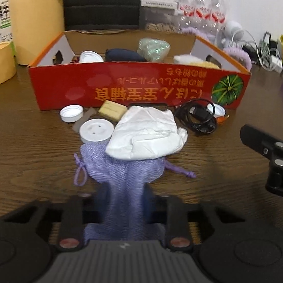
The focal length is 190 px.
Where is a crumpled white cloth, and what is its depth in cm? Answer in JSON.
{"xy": [147, 134], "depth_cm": 18.4}
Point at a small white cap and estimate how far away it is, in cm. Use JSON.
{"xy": [71, 113], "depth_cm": 23.3}
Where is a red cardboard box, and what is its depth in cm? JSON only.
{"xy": [139, 90], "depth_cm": 24.7}
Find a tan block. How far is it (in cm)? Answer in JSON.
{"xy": [112, 108], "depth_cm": 24.2}
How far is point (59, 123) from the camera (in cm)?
23.8
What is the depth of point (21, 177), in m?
0.176
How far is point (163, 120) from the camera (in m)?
0.211
